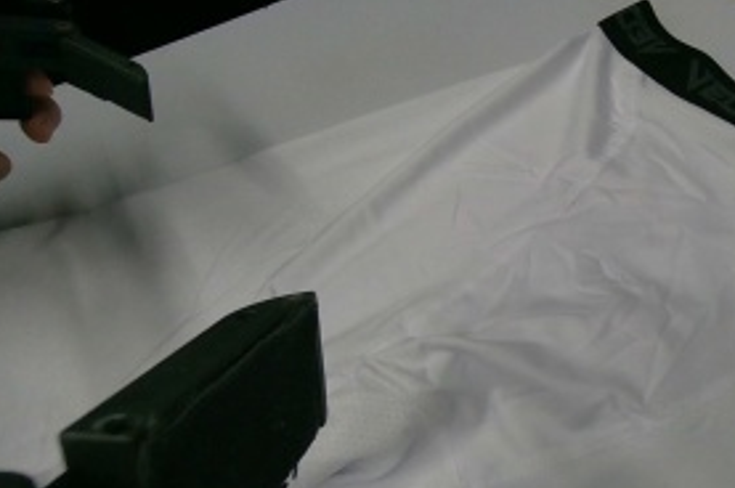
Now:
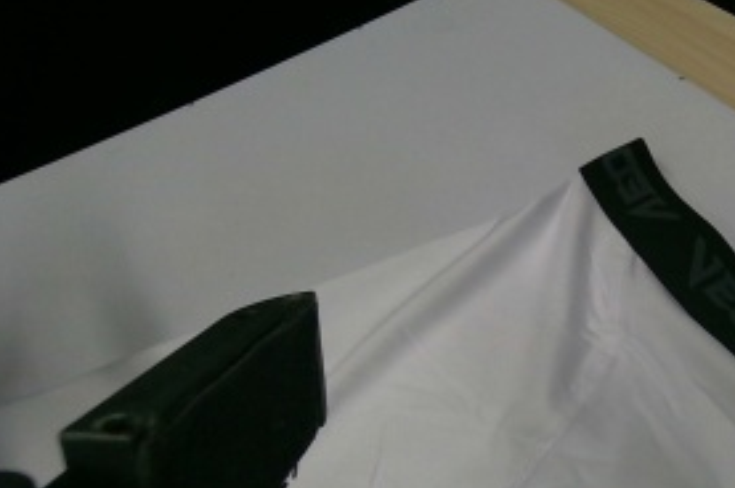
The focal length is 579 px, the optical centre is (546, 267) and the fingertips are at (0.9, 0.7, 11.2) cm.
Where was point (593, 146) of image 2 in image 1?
[608, 8]
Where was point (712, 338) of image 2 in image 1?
[707, 118]
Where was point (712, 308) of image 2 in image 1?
[706, 102]
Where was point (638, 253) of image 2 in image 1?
[647, 74]
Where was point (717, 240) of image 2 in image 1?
[708, 60]
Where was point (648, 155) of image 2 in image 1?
[652, 12]
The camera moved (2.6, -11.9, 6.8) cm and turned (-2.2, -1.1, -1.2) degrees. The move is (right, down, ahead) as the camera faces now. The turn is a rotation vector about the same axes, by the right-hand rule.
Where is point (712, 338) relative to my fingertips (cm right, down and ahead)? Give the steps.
Same point in image 1: (707, 118)
Lens distortion: small
Corrected for the turn = (707, 118) rotated by (2.2, 1.1, 1.2) degrees = (724, 97)
Disparity in y = 97 - 338 = -241 px
Pixels from centre = 97 - 267 = -170 px
Depth = (focal length * move down - pixels from centre * move ahead) / disparity = (579 * (-11.9) - (-170) * 6.8) / (-241) = (-6890.1 - (-1156)) / (-241) = -5734.1 / (-241) = 23.8 cm
Right of the camera = (x - centre x) * depth / focal length = (712 - 546) * 23.8 / 579 = 6.8 cm
Down from the camera = (y - centre y) * depth / focal length = (338 - 267) * 23.8 / 579 = 2.9 cm
From the fingertips = (right, down, depth) - fingertips = (6.8, 2.9, 23.8) - (0.9, 0.7, 11.2) = (5.9, 2.2, 12.6) cm
Would closing now pinch that exact spot? no
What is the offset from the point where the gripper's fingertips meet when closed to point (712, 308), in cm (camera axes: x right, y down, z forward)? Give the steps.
Same point in image 1: (706, 102)
Lens distortion: small
Corrected for the turn = (706, 102) rotated by (2.2, 1.1, 1.2) degrees = (724, 80)
Disparity in y = 80 - 308 = -228 px
Pixels from centre = 80 - 267 = -187 px
Depth = (focal length * move down - pixels from centre * move ahead) / disparity = (579 * (-11.9) - (-187) * 6.8) / (-228) = (-6890.1 - (-1271.6)) / (-228) = -5618.5 / (-228) = 24.6 cm
Right of the camera = (x - centre x) * depth / focal length = (712 - 546) * 24.6 / 579 = 7.1 cm
Down from the camera = (y - centre y) * depth / focal length = (308 - 267) * 24.6 / 579 = 1.7 cm
From the fingertips = (right, down, depth) - fingertips = (7.1, 1.7, 24.6) - (0.9, 0.7, 11.2) = (6.2, 1.0, 13.4) cm
Would closing now pinch that exact spot? no
